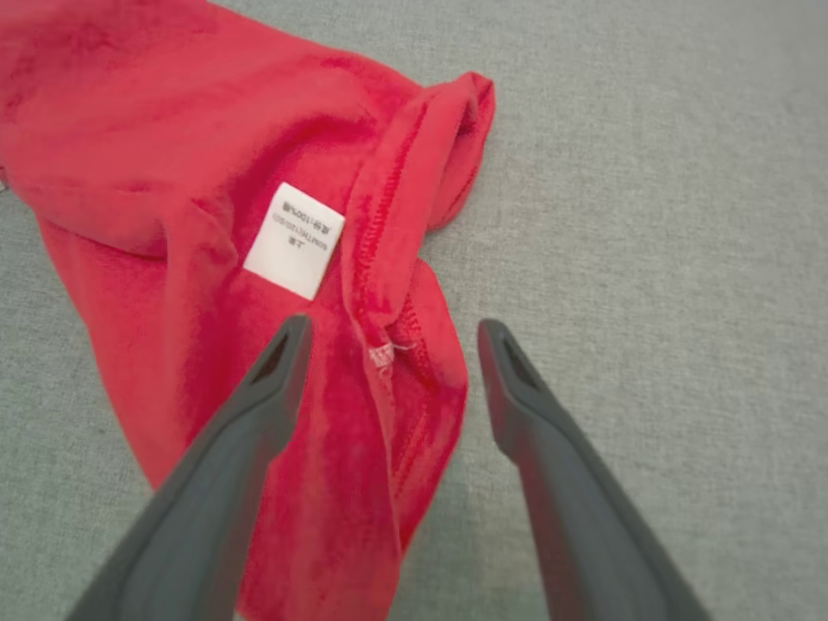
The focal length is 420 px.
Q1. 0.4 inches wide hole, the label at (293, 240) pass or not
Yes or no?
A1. No.

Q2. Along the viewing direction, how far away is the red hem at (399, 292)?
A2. 5.3 inches.

